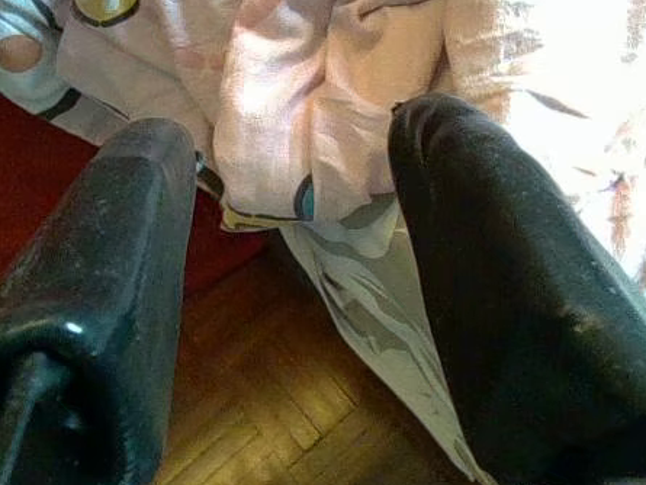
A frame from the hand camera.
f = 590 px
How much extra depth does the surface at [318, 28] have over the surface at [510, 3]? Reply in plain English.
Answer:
In this image, the surface at [318, 28] is behind the surface at [510, 3] by roughly 5.3 centimeters.
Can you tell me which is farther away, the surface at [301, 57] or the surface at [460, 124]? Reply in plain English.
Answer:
Comparing how far the surface at [301, 57] and the surface at [460, 124] are from the camera, the farther is the surface at [301, 57].
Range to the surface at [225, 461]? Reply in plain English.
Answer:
Looking through the camera, the surface at [225, 461] is about 64.4 centimeters away.
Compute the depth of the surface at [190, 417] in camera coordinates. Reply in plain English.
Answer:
The picture puts the surface at [190, 417] at a depth of 66.9 centimeters.
